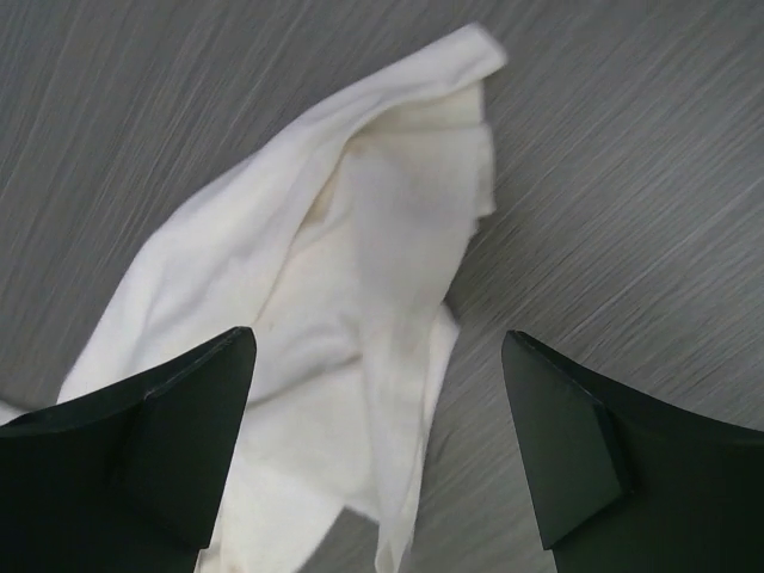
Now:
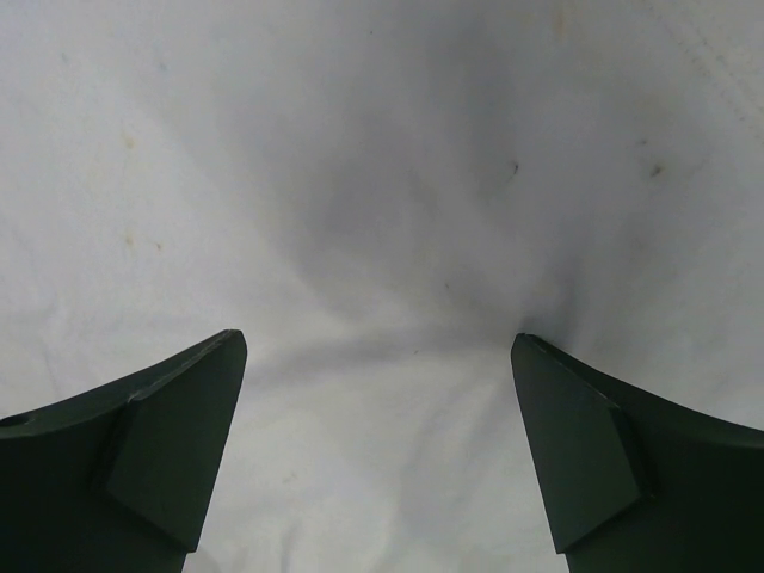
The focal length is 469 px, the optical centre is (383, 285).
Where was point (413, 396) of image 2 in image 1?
[427, 389]
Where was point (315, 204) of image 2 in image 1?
[358, 263]
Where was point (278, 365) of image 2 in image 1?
[324, 390]
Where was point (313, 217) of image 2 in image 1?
[356, 272]
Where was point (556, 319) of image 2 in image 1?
[509, 309]
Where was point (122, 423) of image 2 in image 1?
on the gripper
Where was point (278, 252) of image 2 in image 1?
[331, 300]
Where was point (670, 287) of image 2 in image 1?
[562, 277]
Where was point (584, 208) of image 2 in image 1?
[511, 242]
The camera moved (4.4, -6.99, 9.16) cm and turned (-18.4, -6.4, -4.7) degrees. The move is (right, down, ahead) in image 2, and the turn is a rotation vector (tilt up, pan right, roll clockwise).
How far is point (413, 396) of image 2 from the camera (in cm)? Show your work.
Same point in image 1: (427, 389)
Lens distortion: small
Without the rotation = (427, 389) rotated by (18.4, 6.4, 4.7) degrees = (477, 242)
Shift in y = 242 - 396 = -154 px
Pixels from centre = 242 - 285 = -43 px
Depth = (focal length · move down - pixels from centre · move ahead) / shift = (469 · (-6.99) - (-43) · 9.16) / (-154) = (-3278.31 - (-393.88)) / (-154) = -2884.43 / (-154) = 18.7 cm
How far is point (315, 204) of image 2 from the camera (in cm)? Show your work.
Same point in image 1: (358, 263)
Lens distortion: small
Without the rotation = (358, 263) rotated by (18.4, 6.4, 4.7) degrees = (420, 104)
Shift in x = 420 - 315 = 105 px
Pixels from centre = 420 - 383 = 37 px
Depth = (focal length · move right - pixels from centre · move ahead) / shift = (469 · 4.4 - 37 · 9.16) / 105 = (2063.6 - 338.92) / 105 = 1724.68 / 105 = 16.4 cm
